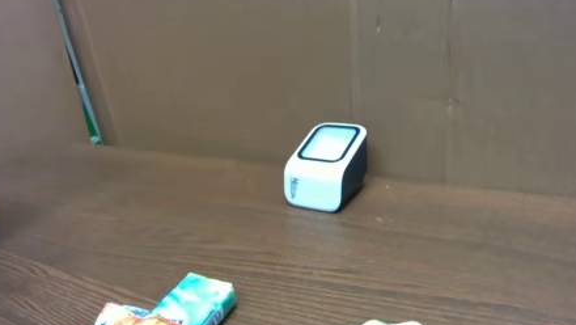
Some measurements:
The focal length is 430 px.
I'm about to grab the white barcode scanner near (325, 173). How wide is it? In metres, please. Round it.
0.12
